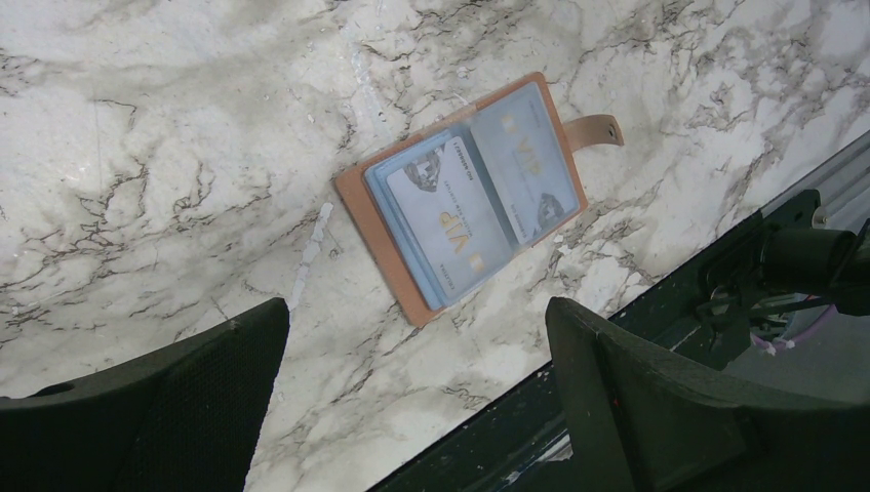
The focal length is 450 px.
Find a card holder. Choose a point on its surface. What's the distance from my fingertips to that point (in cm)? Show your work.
Where the fingertips would meet: pixel (417, 307), depth ≈ 14.9 cm
Card holder: pixel (458, 197), depth ≈ 26.9 cm
Ahead = object depth - fingertip depth = 26.9 - 14.9 = 12.0 cm
Right of the fingertips ≈ 1.9 cm
Down from the fingertips ≈ -5.1 cm
Distance = √(ahead² + right² + down²) = √(12.0² + 1.9² + (-5.1)²) = 13.2 cm
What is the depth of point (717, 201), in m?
0.406
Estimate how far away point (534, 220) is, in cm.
30.1
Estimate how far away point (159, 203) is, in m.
0.210
